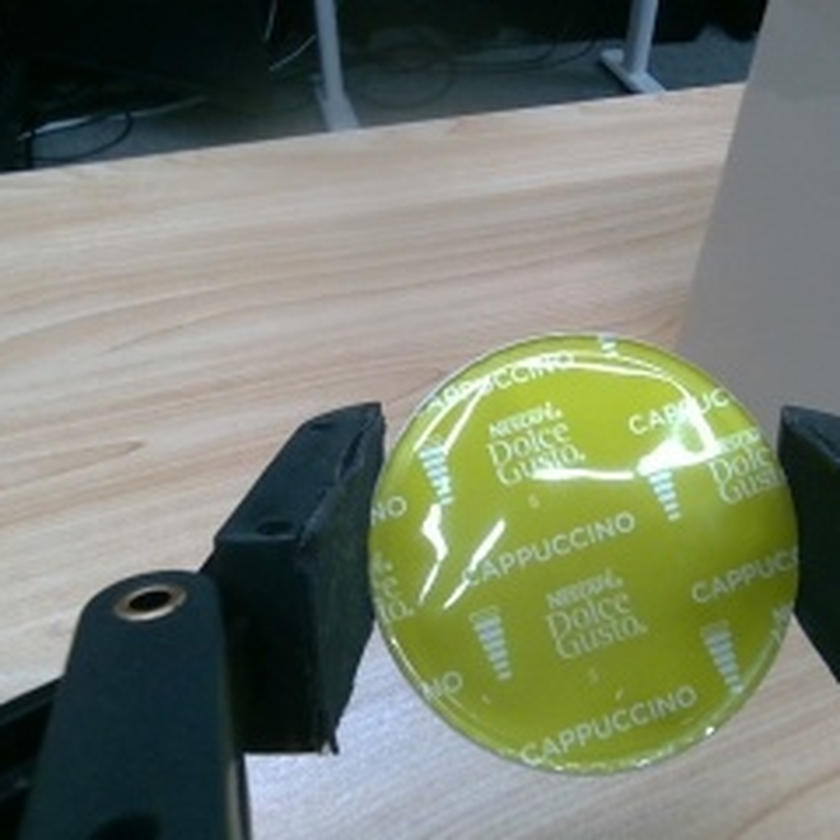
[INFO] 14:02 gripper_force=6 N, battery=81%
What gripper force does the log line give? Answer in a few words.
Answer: 6 N
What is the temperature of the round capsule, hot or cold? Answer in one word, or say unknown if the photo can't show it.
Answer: Unknown
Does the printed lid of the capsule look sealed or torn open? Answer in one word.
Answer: Sealed
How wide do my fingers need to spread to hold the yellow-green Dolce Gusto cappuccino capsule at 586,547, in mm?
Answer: 50 mm
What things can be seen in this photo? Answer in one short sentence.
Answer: A coffee capsule, black gripper jaws, a wooden table, a grey panel, and some cables and white legs in the background.
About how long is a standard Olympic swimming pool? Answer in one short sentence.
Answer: A standard Olympic swimming pool is 50 metres long.
